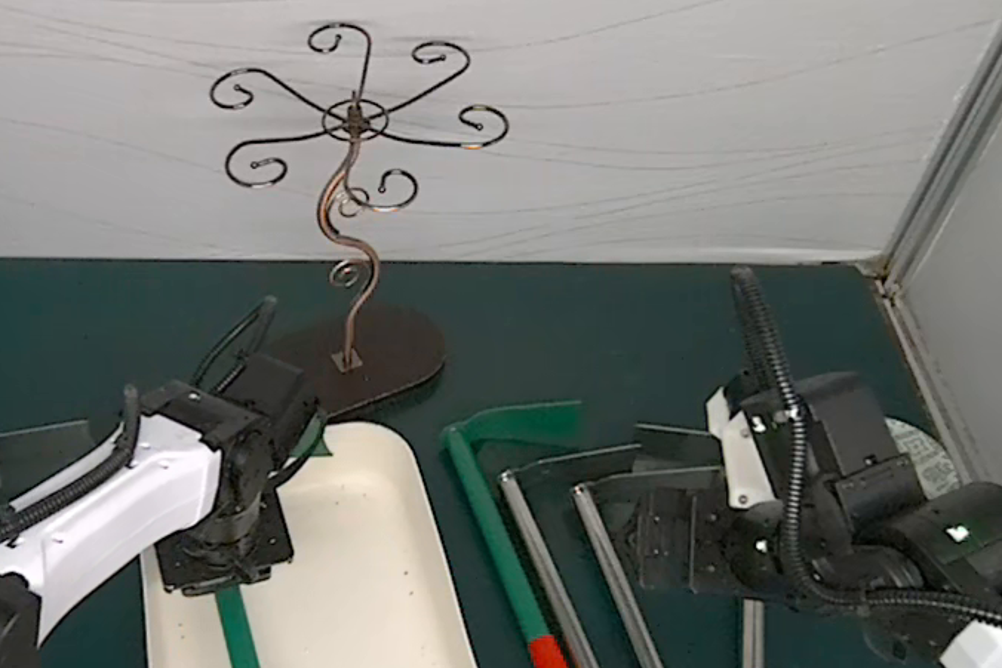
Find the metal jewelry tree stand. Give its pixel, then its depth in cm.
(352, 116), 90.9 cm
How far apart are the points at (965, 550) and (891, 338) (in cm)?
75.7
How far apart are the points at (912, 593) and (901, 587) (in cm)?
0.5
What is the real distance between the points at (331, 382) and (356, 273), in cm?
14.6
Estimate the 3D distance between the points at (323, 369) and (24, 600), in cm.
65.1
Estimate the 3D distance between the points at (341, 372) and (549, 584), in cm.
31.0
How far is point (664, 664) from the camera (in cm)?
91.9
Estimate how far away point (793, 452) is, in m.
0.58
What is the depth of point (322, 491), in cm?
102.9
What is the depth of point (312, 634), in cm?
95.7
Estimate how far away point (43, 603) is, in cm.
49.6
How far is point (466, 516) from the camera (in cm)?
103.5
